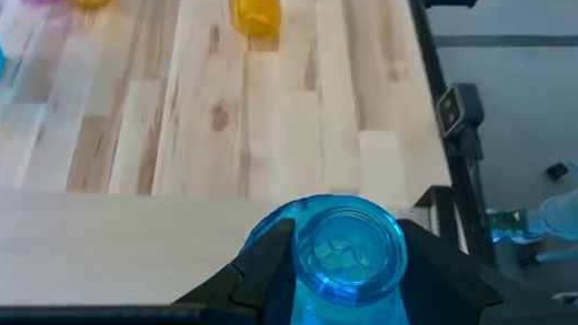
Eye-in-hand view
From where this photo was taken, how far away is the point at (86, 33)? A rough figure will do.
48 cm.
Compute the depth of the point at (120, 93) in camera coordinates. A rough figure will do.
44 cm.
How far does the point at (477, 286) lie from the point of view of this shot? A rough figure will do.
6 cm.
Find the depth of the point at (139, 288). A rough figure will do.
20 cm.
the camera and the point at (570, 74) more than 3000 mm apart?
No.
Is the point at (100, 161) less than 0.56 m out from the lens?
Yes.
